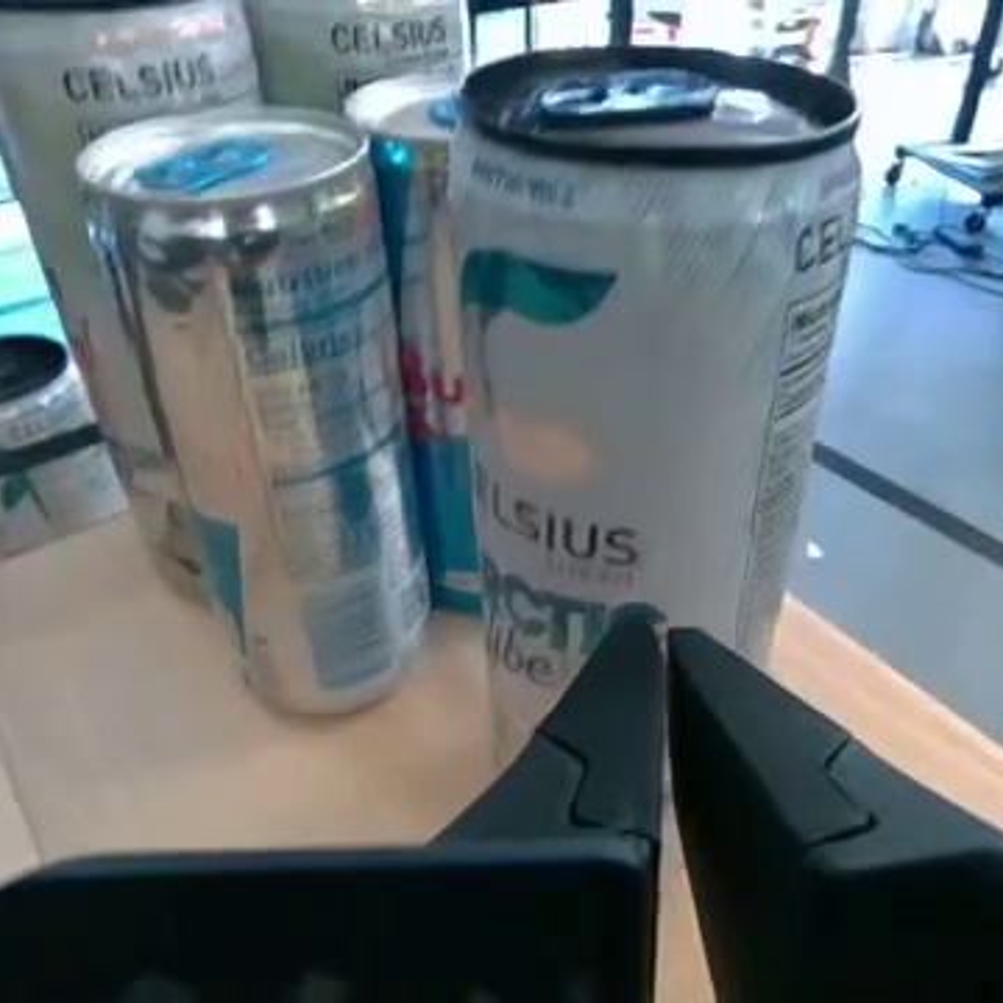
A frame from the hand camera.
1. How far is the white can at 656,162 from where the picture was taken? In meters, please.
I'd estimate 0.102 m.
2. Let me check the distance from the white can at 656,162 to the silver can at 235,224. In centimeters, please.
They're about 8.6 cm apart.
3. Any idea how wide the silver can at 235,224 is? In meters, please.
0.047 m, roughly.
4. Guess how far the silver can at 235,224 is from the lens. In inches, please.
It's 6.0 in away.
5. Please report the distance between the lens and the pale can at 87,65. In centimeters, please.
Around 17.1 cm.
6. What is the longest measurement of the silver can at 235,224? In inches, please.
5.3 in, roughly.
